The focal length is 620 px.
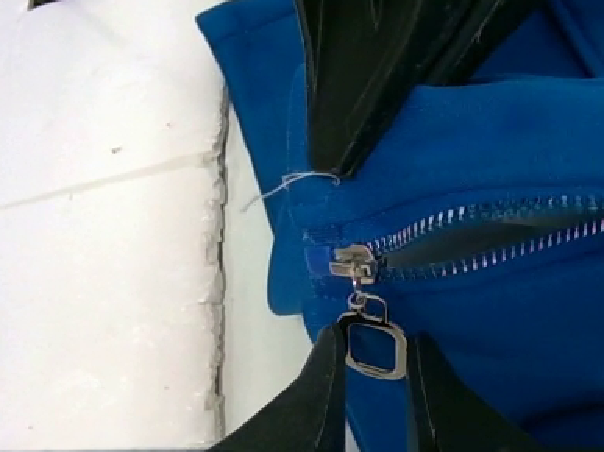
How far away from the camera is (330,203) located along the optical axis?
0.483ft

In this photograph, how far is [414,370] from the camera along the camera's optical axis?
0.383 ft

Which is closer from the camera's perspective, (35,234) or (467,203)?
(467,203)

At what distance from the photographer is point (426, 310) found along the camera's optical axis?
153 mm

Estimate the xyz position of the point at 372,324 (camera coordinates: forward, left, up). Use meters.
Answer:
(0.152, -0.018, -0.025)

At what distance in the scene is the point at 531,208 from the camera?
12.0 cm

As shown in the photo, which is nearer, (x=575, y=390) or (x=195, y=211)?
(x=575, y=390)

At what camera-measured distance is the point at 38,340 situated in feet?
0.925

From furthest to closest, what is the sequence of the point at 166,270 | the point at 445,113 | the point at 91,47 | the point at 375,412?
1. the point at 91,47
2. the point at 166,270
3. the point at 375,412
4. the point at 445,113

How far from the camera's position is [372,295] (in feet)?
0.500

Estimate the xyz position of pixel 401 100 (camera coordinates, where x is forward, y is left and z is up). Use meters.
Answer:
(0.130, -0.021, 0.027)

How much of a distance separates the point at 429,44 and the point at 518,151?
0.091 feet

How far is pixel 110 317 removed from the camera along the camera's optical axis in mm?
270

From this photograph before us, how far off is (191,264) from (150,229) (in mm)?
29

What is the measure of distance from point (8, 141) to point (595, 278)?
0.300 m

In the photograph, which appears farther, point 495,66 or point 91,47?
point 91,47

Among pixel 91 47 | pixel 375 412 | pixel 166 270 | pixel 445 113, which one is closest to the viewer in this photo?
pixel 445 113

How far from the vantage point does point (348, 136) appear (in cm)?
13.5

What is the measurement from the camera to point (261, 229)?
0.259 m

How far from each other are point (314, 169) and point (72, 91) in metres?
0.228

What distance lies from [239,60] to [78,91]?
102 mm

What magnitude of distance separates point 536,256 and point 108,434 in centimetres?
18.7

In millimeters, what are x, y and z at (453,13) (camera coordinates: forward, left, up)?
(117, -29, 41)
